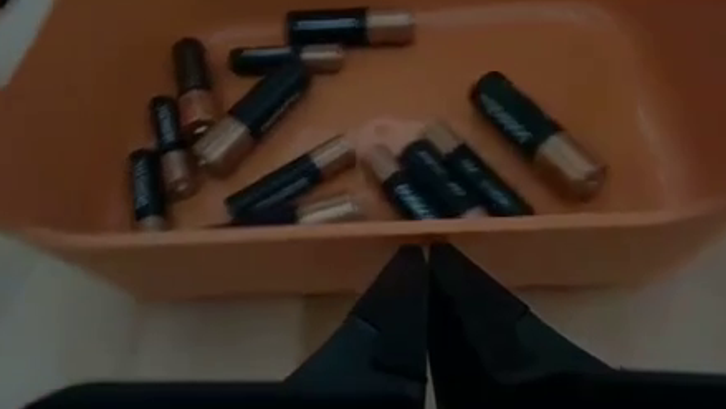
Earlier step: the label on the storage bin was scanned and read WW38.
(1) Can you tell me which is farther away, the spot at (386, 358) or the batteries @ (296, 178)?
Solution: the batteries @ (296, 178)
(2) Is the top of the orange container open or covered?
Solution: Open
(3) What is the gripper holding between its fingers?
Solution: Nothing visible
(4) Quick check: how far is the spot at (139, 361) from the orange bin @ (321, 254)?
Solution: about 7.3 cm
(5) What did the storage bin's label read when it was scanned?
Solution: WW38
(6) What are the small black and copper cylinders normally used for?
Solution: Powering electronic devices
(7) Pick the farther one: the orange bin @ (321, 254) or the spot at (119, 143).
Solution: the spot at (119, 143)
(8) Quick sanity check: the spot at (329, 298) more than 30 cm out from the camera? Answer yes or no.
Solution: no
